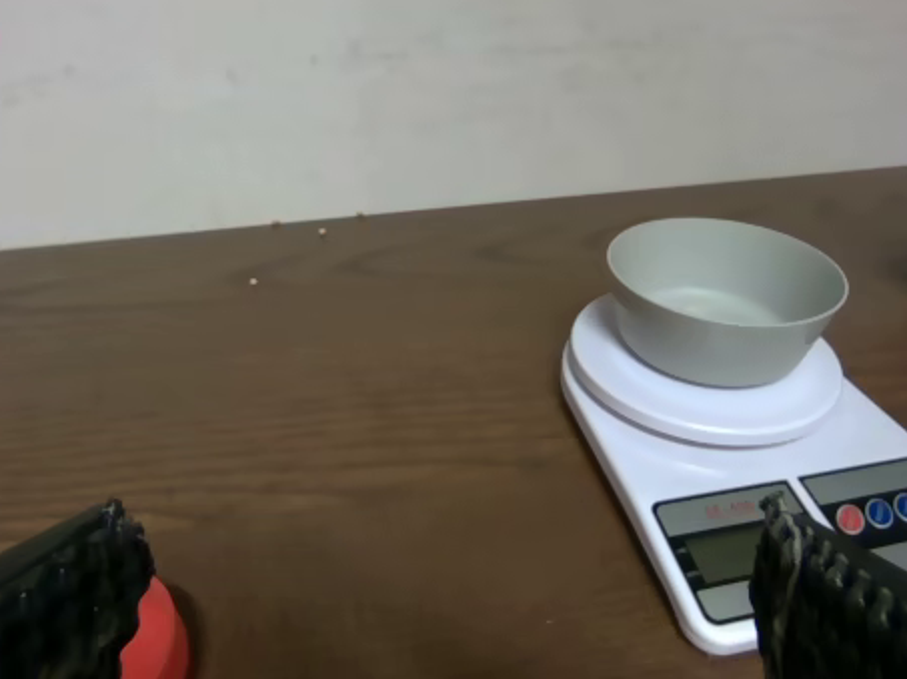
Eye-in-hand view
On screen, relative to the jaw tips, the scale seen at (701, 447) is higher.
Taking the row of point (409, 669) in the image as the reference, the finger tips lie above it.
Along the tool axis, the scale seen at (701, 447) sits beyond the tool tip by 7.1 inches.
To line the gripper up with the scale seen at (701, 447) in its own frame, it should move 4.6 inches to the right and 4.7 inches down.
